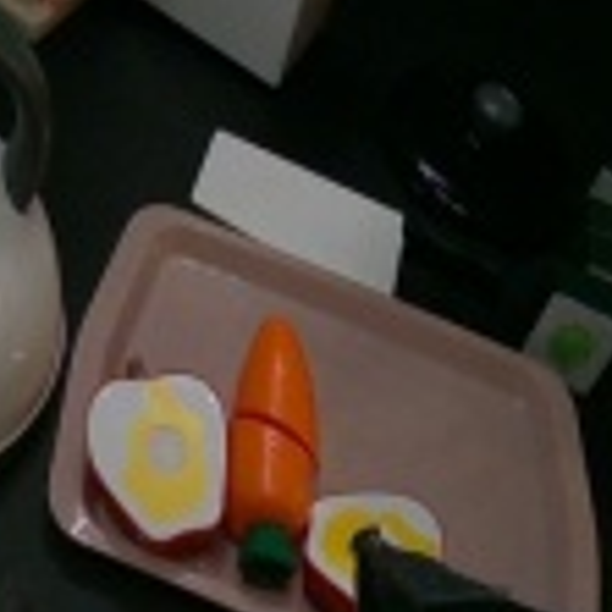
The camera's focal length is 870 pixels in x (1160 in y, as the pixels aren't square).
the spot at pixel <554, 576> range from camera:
13.2 inches.
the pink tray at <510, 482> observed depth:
14.1 inches.
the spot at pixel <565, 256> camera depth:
15.6 inches.
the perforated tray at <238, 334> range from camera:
Not in frame.
